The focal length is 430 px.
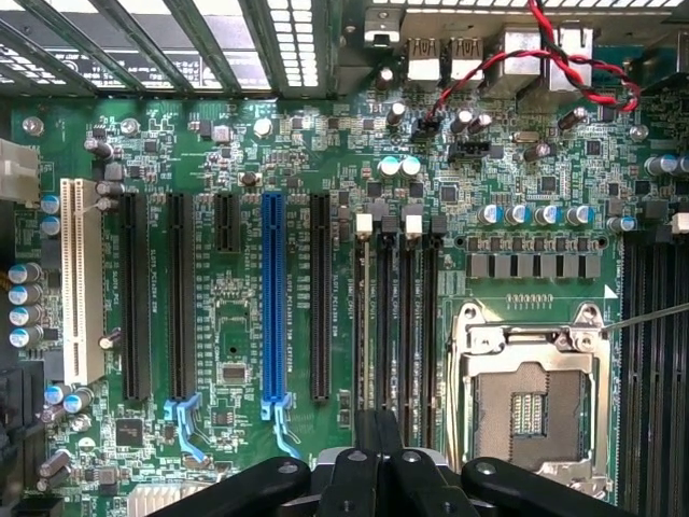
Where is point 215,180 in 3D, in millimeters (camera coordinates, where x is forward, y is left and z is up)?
(189, 57, 37)

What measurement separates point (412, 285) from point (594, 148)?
10.5 centimetres

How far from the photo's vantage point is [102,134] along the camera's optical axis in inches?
7.29

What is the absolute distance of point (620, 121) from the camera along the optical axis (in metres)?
0.193

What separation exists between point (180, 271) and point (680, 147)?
234 millimetres

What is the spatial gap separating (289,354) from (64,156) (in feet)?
0.437

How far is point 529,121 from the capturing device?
7.56 inches

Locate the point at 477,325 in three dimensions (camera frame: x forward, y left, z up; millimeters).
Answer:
(191, -61, -28)

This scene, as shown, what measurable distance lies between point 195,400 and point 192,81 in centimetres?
14.2

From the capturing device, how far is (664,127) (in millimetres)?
194

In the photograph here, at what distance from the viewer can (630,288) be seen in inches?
7.63

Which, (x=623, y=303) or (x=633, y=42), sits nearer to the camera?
(x=633, y=42)

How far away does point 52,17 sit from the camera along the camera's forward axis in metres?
0.124

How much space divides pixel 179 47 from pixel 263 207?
84 millimetres

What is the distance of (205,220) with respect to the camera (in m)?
0.190

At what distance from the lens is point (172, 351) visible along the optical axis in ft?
0.607

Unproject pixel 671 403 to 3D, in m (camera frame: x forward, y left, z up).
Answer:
(0.197, -0.154, -0.066)

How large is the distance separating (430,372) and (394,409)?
0.024 m

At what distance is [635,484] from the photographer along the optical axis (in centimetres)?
19.7
